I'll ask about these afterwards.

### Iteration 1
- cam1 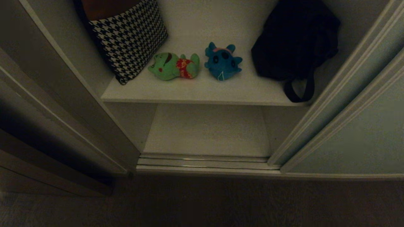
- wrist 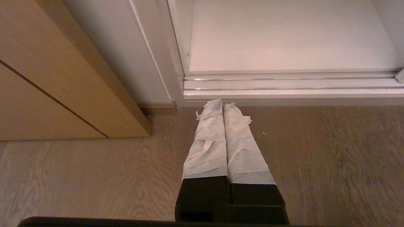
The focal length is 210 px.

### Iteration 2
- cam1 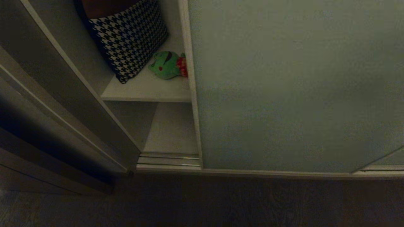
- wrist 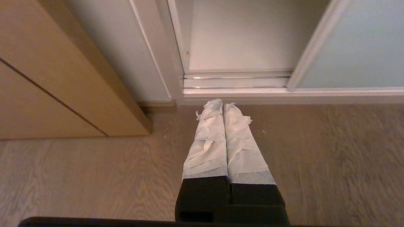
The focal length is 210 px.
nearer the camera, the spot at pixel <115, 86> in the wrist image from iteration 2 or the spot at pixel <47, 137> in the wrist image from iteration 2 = spot at pixel <115, 86> in the wrist image from iteration 2
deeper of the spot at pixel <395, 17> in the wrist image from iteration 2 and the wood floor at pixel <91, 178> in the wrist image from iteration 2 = wood floor at pixel <91, 178> in the wrist image from iteration 2
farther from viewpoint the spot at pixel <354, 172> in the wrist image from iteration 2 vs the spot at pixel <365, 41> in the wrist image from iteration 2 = spot at pixel <354, 172> in the wrist image from iteration 2
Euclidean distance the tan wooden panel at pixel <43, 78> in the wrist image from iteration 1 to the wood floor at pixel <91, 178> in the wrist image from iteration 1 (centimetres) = 42
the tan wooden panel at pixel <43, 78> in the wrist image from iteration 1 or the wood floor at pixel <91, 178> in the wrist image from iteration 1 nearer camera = tan wooden panel
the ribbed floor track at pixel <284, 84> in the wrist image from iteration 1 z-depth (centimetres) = 75
